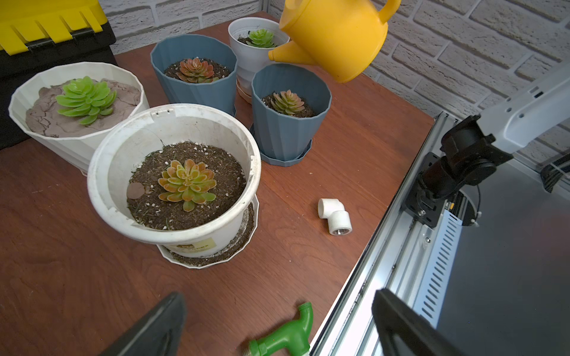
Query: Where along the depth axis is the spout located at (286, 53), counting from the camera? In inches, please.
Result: 12.1 in, roughly.
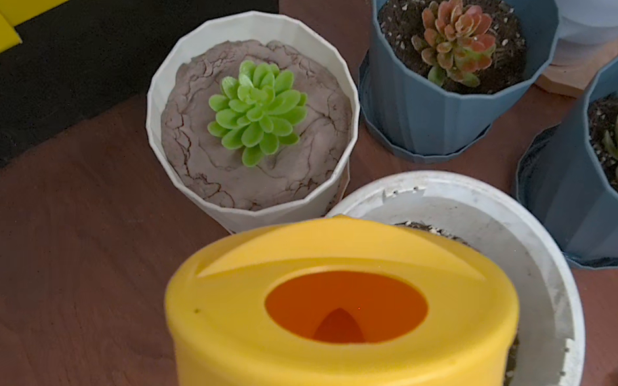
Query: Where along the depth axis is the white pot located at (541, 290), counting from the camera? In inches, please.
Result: 9.9 in, roughly.
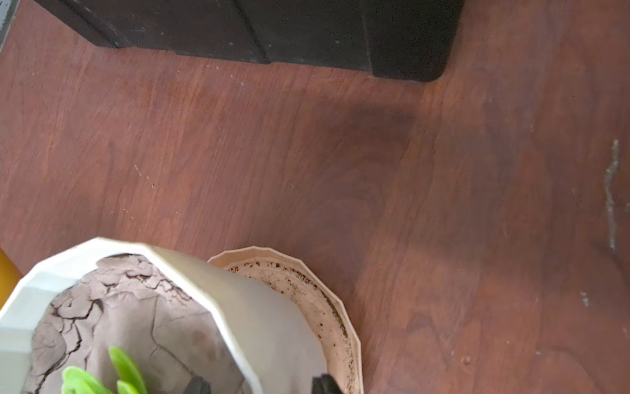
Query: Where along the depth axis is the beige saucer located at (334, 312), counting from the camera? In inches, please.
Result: 7.7 in, roughly.
